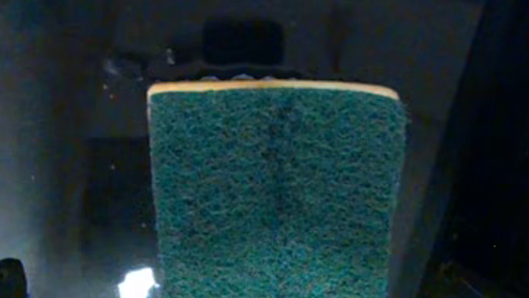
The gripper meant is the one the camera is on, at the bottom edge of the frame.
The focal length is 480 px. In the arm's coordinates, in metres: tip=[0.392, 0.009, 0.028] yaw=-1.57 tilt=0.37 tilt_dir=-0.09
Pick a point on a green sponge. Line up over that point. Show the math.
Green sponge: at (278, 151)
Spot straight below the gripper: (224, 282)
Gap right in the picture ≈ 0.010 m
Gap up in the picture ≈ 0.028 m
Picture right, in the arm's axes = (cos(yaw), sin(yaw)) = (cos(-1.57), sin(-1.57)) = (0.001, -1.000)
Picture up, in the arm's axes = (-sin(yaw), cos(yaw)) = (1.000, 0.001)
Move = gap right × picture right + gap up × picture up = 0.010 × (0.001, -1.000) + 0.028 × (1.000, 0.001) = (0.028, -0.010) m
Target = tip + move = (0.392, 0.009) + (0.028, -0.010) = (0.420, -0.001) m
Distance to move = √(0.028² + (-0.010)²) = 0.030 m
Lined up already (within 0.02 m)? 0.030 ≥ 0.02, so no
